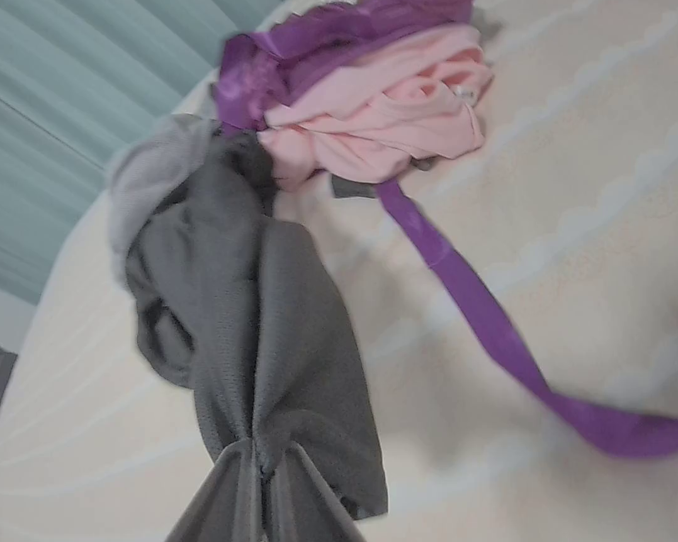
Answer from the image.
Check whether the distance from the camera to the surface at (92,17) is below 40 centimetres.
1: No 2: Yes
1

Estimate the distance from the camera to the surface at (429,393).
1: 32.1 centimetres 2: 15.9 centimetres 3: 64.7 centimetres
2

depth of the surface at (387,187)
1: 23.5 centimetres 2: 34.9 centimetres
1

For this image, determine the depth of the surface at (495,185).
1: 10.0 centimetres 2: 19.2 centimetres
2

Is it more than 20 centimetres from the camera to the surface at (134,427)?
1: Yes 2: No
1

Please determine how far apart the surface at (82,105) and the surface at (495,185) are.
1: 40.1 centimetres 2: 351.2 centimetres 3: 170.4 centimetres 4: 82.7 centimetres
3

Between the surface at (82,105) and the surface at (170,136), which is at greater depth?
1: the surface at (82,105) 2: the surface at (170,136)
1

